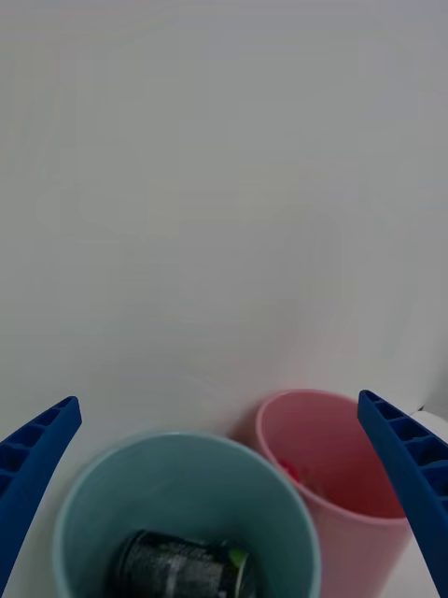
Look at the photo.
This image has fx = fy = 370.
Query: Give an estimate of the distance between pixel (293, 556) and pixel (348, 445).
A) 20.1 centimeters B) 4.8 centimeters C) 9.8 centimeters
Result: A
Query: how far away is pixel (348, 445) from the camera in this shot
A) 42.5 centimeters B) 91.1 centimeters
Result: A
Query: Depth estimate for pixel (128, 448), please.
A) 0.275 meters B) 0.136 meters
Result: A
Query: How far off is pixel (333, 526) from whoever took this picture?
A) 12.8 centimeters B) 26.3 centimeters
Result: B
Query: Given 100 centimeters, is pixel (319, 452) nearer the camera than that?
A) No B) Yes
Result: B
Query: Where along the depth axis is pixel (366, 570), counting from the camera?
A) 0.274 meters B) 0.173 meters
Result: A
